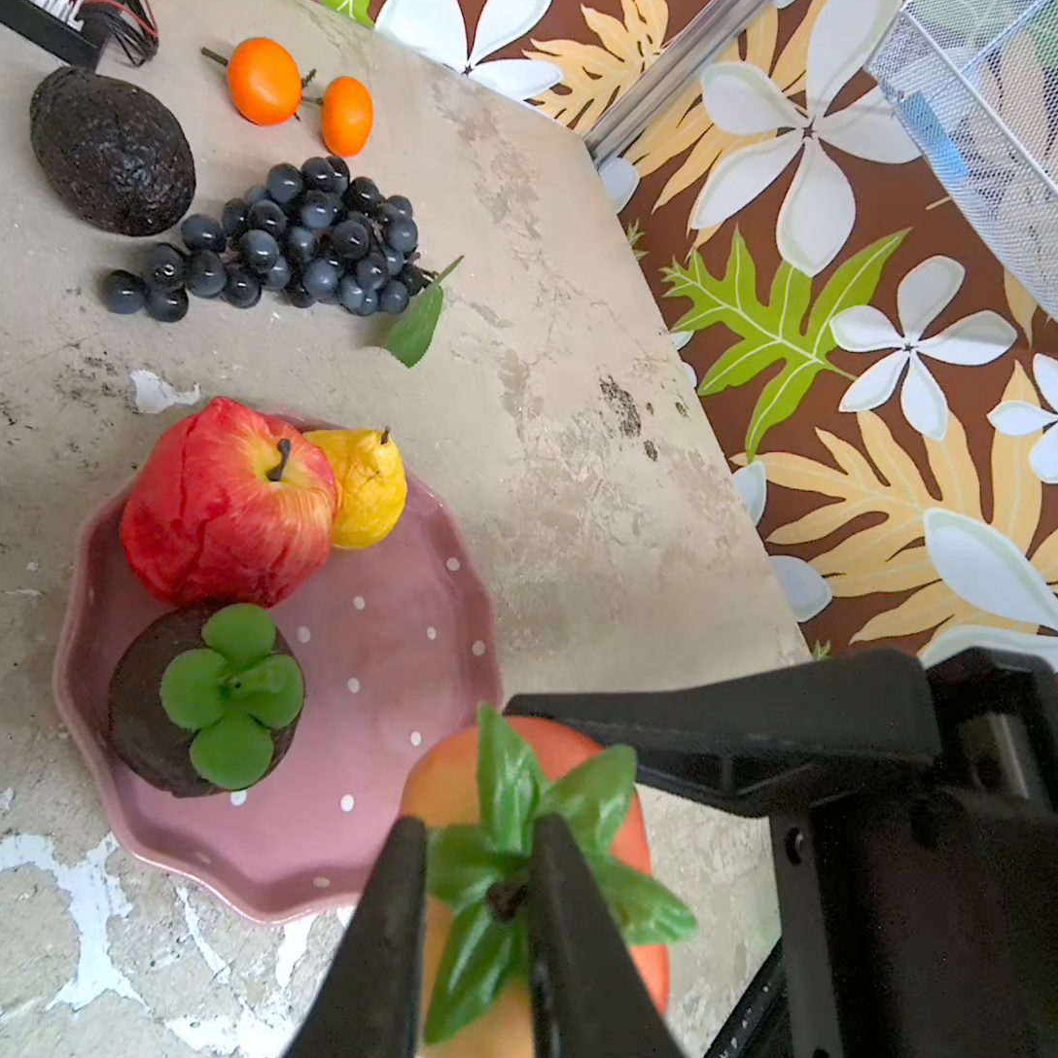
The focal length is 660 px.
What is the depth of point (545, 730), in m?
0.13
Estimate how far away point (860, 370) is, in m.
0.65
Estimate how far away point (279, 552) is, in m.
0.23
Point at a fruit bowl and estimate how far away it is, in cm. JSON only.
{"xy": [387, 623], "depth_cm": 31.6}
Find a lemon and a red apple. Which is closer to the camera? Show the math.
Lemon: pixel (361, 453), depth ≈ 27.3 cm
Red apple: pixel (225, 530), depth ≈ 21.4 cm
Depths: 21.4 < 27.3
Closer: red apple
